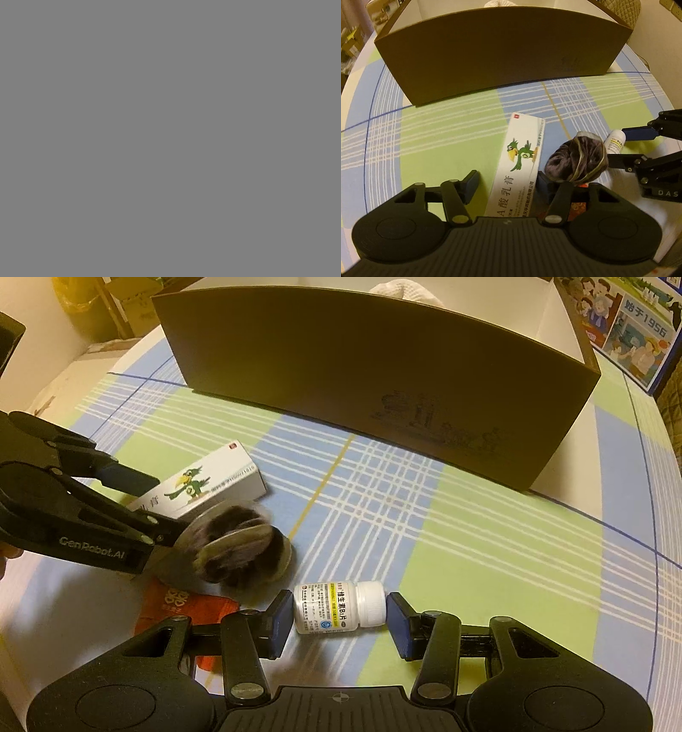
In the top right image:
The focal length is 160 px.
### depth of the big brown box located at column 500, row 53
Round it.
That's 0.16 m.

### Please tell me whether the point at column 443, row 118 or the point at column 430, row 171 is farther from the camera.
The point at column 443, row 118, it's more distant.

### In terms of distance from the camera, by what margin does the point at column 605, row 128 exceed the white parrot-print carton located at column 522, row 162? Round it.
0.05 m farther.

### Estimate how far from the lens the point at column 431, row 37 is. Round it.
Roughly 0.12 m from the viewpoint.

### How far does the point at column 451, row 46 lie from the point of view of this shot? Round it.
Approximately 0.14 m.

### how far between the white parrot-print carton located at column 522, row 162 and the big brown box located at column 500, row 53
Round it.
Around 0.12 m, point to point.

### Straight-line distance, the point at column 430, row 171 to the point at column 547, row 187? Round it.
That's roughly 0.13 m.

